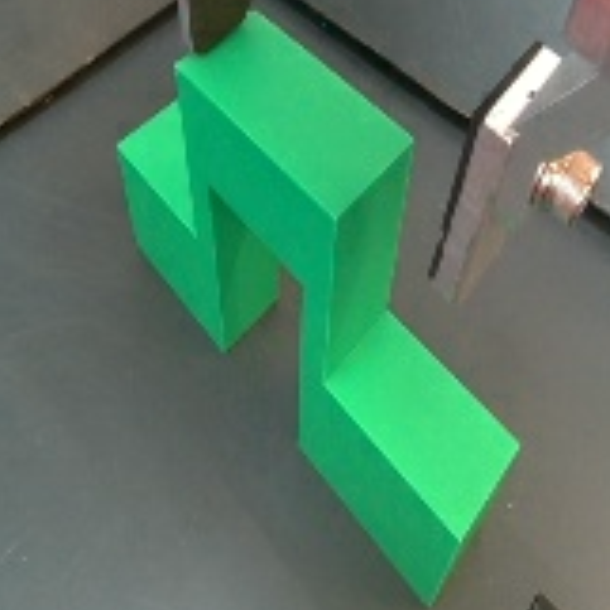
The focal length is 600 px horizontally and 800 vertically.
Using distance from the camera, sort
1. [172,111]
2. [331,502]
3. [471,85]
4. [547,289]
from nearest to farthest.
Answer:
1. [331,502]
2. [172,111]
3. [547,289]
4. [471,85]

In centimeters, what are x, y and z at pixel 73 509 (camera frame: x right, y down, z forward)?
(-8.0, 5.3, 20.6)

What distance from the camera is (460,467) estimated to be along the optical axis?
0.170 meters

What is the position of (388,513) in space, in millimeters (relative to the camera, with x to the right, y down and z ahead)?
(26, 48, 187)

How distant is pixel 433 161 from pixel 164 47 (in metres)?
0.156

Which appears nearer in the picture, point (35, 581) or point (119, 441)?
point (35, 581)

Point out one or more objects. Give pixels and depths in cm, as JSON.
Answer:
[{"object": "bright green plastic bridge-shaped block", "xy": [301, 233], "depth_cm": 15.1}]

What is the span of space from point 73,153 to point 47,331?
0.080 m

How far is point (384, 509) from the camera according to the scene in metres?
0.188

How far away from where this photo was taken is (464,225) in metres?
0.126

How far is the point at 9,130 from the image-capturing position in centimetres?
29.2

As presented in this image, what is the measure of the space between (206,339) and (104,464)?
53 millimetres

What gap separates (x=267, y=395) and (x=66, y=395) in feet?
0.252

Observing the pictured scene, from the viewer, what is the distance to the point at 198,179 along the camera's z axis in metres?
0.182

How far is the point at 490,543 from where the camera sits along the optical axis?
8.15 inches

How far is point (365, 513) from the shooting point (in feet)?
0.660

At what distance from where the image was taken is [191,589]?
19.6 centimetres

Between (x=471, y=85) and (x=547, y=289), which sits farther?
(x=471, y=85)
